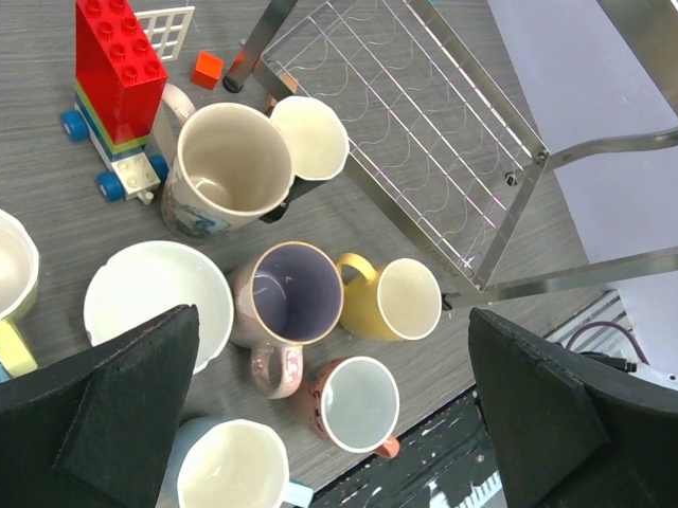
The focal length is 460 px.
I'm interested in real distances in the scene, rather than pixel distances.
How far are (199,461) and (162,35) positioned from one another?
0.334 meters

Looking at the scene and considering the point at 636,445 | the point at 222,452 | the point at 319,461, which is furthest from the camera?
the point at 319,461

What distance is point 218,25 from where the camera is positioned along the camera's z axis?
1.740ft

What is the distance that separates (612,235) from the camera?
786 mm

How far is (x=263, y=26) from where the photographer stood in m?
0.434

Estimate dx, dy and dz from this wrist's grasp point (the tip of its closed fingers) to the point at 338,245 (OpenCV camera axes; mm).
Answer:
(2, -30, 400)

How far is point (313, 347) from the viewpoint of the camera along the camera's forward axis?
0.503 meters

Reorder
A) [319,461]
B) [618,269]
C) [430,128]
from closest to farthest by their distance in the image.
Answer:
[618,269] < [319,461] < [430,128]

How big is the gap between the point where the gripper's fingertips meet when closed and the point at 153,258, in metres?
0.272

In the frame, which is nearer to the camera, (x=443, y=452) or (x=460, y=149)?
(x=443, y=452)

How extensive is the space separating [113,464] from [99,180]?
0.383 meters

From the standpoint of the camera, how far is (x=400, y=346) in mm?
563

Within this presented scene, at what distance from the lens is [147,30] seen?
1.157ft

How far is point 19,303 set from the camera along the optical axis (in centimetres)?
28.4

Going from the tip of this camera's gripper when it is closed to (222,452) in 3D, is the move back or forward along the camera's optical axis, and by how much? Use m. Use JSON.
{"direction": "forward", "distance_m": 0.201}

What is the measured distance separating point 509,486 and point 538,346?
0.038 m

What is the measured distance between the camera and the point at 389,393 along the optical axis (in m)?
0.426

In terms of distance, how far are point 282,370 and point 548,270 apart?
53.5cm

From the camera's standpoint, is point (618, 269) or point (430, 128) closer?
point (618, 269)

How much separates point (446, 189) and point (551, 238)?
0.236m

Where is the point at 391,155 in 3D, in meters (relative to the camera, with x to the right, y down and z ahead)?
(0.071, -0.134, 0.622)

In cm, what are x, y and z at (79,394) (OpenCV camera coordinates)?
(-4.6, 2.5, 8.0)

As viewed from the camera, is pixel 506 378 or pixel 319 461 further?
pixel 319 461

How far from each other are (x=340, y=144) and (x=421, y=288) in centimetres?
16.9

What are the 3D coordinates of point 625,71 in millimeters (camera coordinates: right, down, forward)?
(448, -286, 709)

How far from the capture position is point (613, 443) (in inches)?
2.74

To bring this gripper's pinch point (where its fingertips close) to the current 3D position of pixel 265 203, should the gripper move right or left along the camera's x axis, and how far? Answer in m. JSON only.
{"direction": "left", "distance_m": 0.060}
